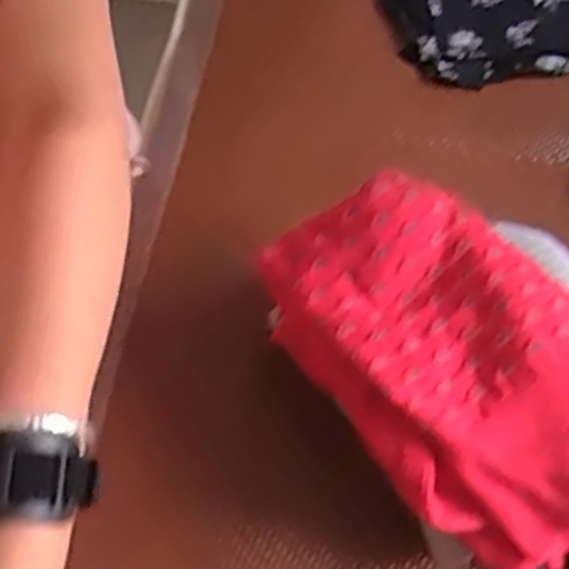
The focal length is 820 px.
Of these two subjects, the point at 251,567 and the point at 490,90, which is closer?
the point at 251,567

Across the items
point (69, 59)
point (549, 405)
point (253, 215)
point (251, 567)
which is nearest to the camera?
point (69, 59)

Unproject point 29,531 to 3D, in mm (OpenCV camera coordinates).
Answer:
(-102, 100, 330)

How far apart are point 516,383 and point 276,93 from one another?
0.486m

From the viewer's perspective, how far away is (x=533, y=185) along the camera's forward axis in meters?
0.769

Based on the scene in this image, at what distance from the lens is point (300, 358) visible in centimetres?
62.8

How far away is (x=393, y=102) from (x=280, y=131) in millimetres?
134

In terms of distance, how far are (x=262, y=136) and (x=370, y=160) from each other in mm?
144

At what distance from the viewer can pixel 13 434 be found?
33.5 centimetres

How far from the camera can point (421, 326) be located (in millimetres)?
579

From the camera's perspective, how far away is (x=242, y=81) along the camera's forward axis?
3.116 ft

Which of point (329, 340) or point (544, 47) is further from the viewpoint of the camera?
point (544, 47)

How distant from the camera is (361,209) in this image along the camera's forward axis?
1.983ft

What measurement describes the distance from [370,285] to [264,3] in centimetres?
48.9

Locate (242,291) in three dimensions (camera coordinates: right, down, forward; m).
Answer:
(-0.038, 0.007, 0.765)

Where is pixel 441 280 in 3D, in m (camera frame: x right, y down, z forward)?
(0.113, -0.003, 0.589)

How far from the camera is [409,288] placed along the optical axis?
597 mm

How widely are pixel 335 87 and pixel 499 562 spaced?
515 mm

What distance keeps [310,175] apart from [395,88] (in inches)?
4.78

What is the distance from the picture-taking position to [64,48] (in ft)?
1.085

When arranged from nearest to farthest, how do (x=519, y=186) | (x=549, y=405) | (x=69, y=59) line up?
(x=69, y=59), (x=549, y=405), (x=519, y=186)

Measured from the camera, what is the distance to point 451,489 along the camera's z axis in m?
0.535

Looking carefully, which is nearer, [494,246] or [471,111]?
[494,246]
